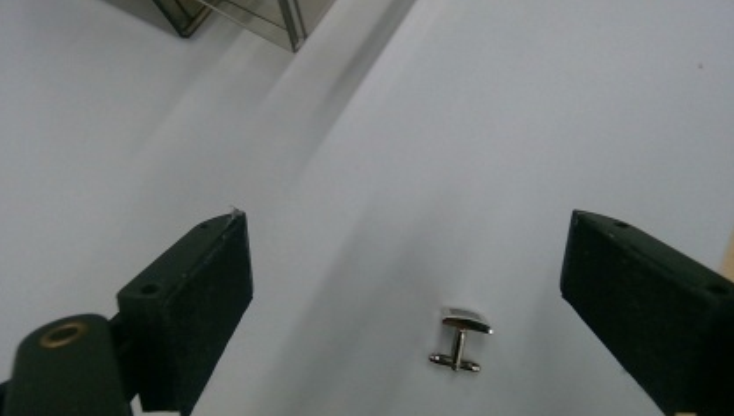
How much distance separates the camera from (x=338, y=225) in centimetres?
15.4

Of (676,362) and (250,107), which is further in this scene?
(250,107)

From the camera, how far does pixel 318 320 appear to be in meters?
0.144

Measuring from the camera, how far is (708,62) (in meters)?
0.159

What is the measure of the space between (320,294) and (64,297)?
0.108 m

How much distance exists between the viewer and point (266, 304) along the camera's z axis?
0.485 feet

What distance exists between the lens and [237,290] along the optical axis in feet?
0.295

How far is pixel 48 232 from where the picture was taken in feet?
0.542

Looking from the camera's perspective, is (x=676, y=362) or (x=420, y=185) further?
(x=420, y=185)

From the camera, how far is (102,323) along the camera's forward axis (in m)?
0.062

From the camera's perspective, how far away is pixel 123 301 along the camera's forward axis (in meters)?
0.062

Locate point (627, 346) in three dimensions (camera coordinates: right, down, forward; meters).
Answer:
(0.053, 0.028, 0.077)

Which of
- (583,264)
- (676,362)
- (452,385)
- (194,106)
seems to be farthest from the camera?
(194,106)

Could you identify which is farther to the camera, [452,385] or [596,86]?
[596,86]

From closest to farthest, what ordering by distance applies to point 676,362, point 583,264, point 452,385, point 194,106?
point 676,362 < point 583,264 < point 452,385 < point 194,106

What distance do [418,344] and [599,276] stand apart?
0.238 feet

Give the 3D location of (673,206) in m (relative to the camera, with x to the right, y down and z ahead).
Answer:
(0.117, -0.001, 0.144)

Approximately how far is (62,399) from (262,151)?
129mm

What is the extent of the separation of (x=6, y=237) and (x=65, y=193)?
0.101 ft

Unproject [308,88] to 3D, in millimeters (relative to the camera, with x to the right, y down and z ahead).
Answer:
(-27, -54, 174)

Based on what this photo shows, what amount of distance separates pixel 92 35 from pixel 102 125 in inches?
2.15

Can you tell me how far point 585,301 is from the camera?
89mm
